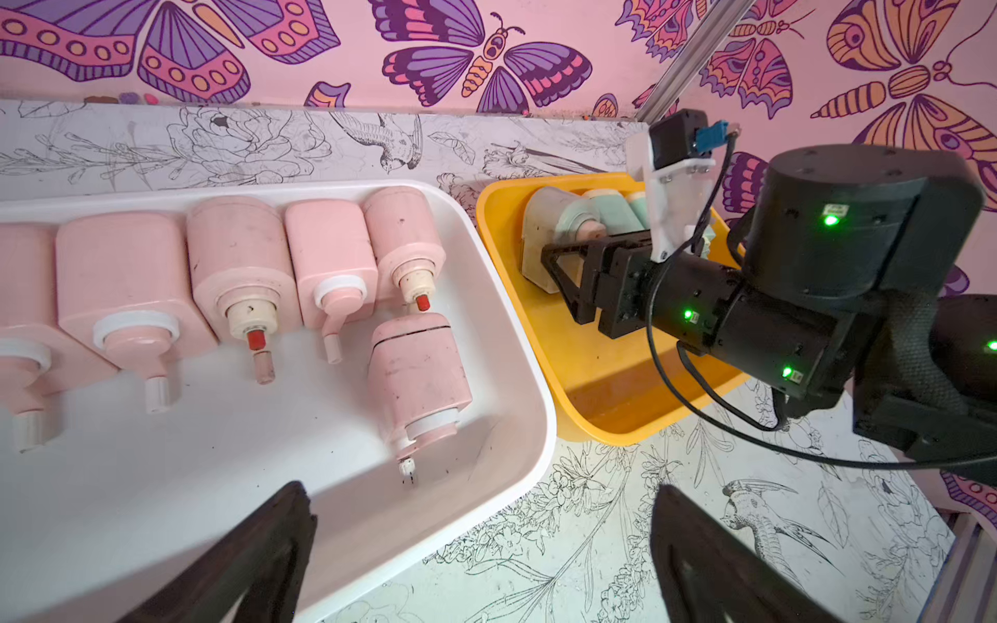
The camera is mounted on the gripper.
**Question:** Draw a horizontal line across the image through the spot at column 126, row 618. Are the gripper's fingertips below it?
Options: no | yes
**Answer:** no

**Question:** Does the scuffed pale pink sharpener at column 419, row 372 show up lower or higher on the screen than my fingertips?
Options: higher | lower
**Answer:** higher

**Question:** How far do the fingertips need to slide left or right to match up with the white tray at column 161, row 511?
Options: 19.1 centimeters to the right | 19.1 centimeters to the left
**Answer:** 19.1 centimeters to the left

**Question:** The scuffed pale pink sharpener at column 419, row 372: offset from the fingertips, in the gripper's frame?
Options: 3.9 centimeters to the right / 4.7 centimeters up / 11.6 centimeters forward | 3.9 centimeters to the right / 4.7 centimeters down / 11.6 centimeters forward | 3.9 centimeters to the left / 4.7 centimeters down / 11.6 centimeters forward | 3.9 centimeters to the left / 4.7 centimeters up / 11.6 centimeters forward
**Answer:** 3.9 centimeters to the left / 4.7 centimeters down / 11.6 centimeters forward

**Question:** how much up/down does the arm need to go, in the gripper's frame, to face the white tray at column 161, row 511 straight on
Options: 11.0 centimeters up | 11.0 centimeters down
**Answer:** 11.0 centimeters down

